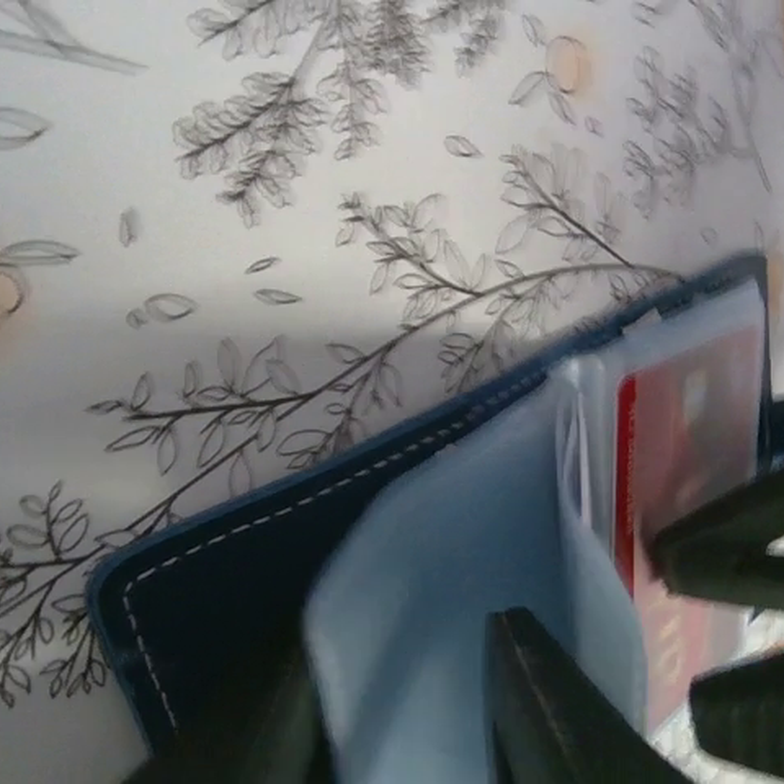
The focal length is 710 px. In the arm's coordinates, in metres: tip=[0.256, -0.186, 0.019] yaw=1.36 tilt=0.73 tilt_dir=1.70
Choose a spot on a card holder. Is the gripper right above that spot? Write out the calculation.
Card holder: pixel (193, 592)
Spot straight below the gripper: (372, 621)
Offset right in the picture ≈ -0.024 m
Offset up in the picture ≈ 0.010 m
Picture right, in the arm's axes = (cos(yaw), sin(yaw)) = (cos(1.36), sin(1.36)) = (0.209, 0.978)
Picture up, in the arm's axes = (-sin(yaw), cos(yaw)) = (-0.978, 0.209)
Move = offset right × picture right + offset up × picture up = -0.024 × (0.209, 0.978) + 0.010 × (-0.978, 0.209) = (-0.015, -0.021) m
New position = tip + move = (0.256, -0.186) + (-0.015, -0.021) = (0.241, -0.207) m
Distance to move = √((-0.015)² + (-0.021)²) = 0.026 m
Lined up (within 0.02 m)? 0.026 ≥ 0.02, so no
